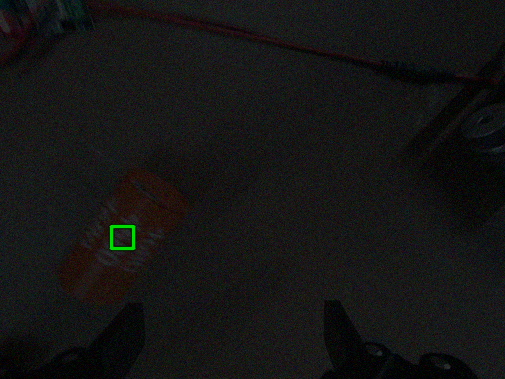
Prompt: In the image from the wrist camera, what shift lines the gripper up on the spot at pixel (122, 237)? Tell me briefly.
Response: About 0.067 metres to the left and 0.035 metres up.

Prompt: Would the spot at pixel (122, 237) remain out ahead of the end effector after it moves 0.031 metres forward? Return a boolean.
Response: false

